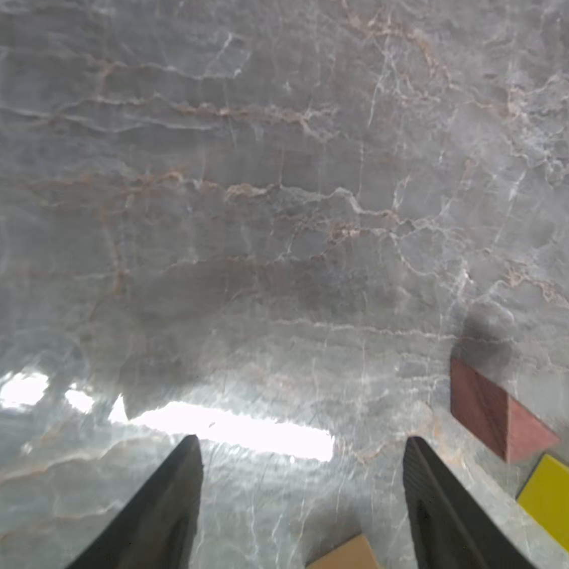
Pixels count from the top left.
Question: left or right for the maroon wedge
Use a full sentence.
Answer: From the hand's current position, the maroon wedge is to the right.

Question: How far ahead, along the approach direction, is the maroon wedge from the gripper fingers? Use a full sentence.
Answer: The forward distance from the fingertips along the gripper's pointing direction to the maroon wedge is 0.030 m.

